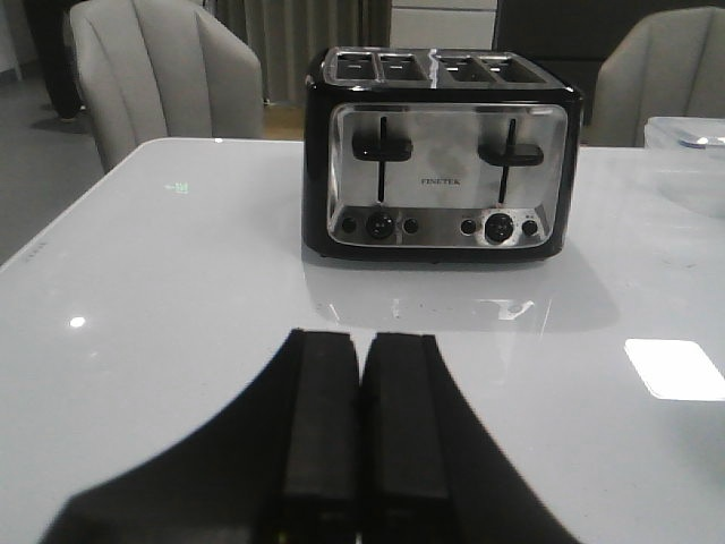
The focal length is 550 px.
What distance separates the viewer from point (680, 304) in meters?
0.513

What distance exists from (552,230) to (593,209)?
20.2 centimetres

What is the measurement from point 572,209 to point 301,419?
679mm

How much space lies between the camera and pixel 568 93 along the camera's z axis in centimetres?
49.2

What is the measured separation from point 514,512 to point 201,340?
40.6 cm

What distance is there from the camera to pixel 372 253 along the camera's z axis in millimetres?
538

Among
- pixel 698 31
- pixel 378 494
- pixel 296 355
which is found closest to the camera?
pixel 378 494

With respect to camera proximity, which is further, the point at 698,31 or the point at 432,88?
the point at 698,31

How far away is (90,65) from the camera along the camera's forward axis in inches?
51.63

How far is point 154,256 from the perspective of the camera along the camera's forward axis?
1.841 ft

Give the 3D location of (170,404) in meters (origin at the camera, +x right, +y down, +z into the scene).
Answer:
(-0.132, 0.108, 0.382)

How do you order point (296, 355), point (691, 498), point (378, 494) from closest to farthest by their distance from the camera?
point (378, 494)
point (296, 355)
point (691, 498)

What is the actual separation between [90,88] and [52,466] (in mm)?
1179

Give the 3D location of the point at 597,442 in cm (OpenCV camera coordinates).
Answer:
(15.2, 12.7, 36.4)

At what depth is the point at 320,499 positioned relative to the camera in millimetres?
71

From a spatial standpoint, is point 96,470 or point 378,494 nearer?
point 378,494

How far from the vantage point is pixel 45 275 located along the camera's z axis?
52.2 cm

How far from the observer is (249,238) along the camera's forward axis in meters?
0.603

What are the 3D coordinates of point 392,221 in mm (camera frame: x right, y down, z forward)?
(28, -24, 527)

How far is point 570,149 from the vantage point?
0.506 metres

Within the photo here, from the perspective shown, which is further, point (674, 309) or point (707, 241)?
point (707, 241)

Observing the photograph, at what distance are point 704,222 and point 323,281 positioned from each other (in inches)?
18.73

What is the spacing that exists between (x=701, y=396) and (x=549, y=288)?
15.8cm
